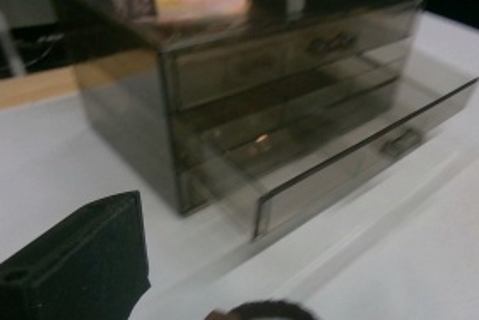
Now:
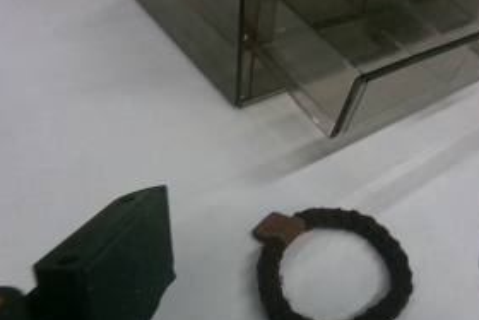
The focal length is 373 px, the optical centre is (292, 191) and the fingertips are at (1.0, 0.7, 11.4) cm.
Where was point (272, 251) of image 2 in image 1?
out of view
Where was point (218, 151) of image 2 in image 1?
[165, 259]
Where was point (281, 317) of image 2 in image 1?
out of view
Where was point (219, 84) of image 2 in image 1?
[167, 198]
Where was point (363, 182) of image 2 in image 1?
[294, 270]
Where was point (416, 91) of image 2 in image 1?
[326, 190]
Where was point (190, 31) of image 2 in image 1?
[140, 156]
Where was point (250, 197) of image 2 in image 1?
[194, 298]
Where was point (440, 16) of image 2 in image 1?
[354, 113]
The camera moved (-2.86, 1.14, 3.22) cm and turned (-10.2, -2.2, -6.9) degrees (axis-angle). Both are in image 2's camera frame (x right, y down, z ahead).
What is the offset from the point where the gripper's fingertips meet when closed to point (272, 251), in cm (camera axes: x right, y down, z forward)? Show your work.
In image 1: out of view, so can't triangulate
Depth by eye ≈ 14.9 cm
Right of the camera = (x - centre x) · depth / focal length = (272 - 292) · 14.9 / 373 = -0.8 cm
Down from the camera = (y - centre y) · depth / focal length = (251 - 191) · 14.9 / 373 = 2.4 cm
Offset = (right, down, depth) - fingertips = (-0.8, 2.4, 14.9) - (1.0, 0.7, 11.4) = (-1.8, 1.7, 3.5) cm
Between the fingers? no
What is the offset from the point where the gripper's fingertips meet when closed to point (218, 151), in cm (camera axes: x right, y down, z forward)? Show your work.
In image 1: (165, 259)
Lens distortion: small
Corrected for the turn = (165, 259) rotated by (10.2, 2.2, 6.9) degrees = (179, 177)
Parallax in x = 179 - 218 = -39 px
Pixels from centre = 179 - 292 = -113 px
Depth = (focal length · move right - pixels from centre · move ahead) / parallax = (373 · (-2.86) - (-113) · 3.22) / (-39) = (-1066.78 - (-363.86)) / (-39) = -702.92 / (-39) = 18.0 cm
Right of the camera = (x - centre x) · depth / focal length = (218 - 292) · 18.0 / 373 = -3.6 cm
Down from the camera = (y - centre y) · depth / focal length = (151 - 191) · 18.0 / 373 = -1.9 cm
Offset = (right, down, depth) - fingertips = (-3.6, -1.9, 18.0) - (1.0, 0.7, 11.4) = (-4.6, -2.6, 6.6) cm
Between the fingers? no
